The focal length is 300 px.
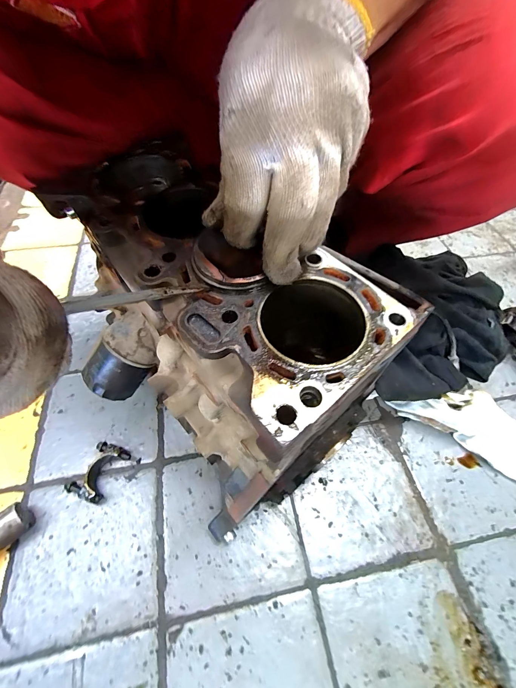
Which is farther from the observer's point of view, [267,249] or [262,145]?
[267,249]

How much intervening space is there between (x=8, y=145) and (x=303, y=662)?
1.725 feet

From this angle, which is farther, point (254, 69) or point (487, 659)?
point (487, 659)

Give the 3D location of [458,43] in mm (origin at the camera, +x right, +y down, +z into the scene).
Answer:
(141, -211, 211)

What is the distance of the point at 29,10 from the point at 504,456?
0.62m

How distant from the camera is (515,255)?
0.66m

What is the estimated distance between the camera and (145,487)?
364 mm

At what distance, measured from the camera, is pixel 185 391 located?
30.3cm

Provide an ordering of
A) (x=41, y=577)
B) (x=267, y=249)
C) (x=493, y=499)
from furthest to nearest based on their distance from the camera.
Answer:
1. (x=493, y=499)
2. (x=41, y=577)
3. (x=267, y=249)

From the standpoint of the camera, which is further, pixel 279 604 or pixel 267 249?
pixel 279 604

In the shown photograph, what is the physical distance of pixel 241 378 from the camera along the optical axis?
8.00 inches

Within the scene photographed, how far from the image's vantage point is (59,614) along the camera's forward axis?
11.62 inches

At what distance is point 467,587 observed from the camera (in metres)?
0.32

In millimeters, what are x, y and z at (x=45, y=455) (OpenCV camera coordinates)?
(-270, 141, 381)

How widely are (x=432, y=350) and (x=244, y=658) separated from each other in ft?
1.27

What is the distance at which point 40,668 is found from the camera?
273 millimetres

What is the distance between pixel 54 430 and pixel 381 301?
1.412ft

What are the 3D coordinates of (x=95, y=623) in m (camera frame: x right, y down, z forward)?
(-0.158, 0.272, 0.293)

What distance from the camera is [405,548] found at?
33.9 cm

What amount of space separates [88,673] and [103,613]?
1.59 inches

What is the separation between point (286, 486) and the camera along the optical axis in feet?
1.06

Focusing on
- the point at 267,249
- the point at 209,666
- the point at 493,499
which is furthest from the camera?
the point at 493,499

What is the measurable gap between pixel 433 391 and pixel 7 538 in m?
0.49
